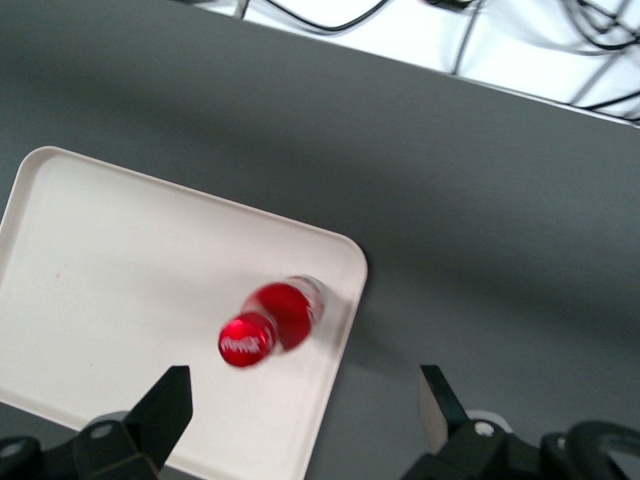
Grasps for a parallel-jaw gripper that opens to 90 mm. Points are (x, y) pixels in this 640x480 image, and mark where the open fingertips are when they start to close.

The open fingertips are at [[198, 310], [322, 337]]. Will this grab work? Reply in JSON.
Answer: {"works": true}

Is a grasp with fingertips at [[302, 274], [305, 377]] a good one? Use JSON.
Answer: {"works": false, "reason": "slips"}

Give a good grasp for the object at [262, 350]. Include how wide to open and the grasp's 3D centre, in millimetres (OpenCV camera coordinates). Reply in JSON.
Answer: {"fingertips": [[232, 299], [288, 361]], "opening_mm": 51, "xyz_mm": [-39, 55, 235]}

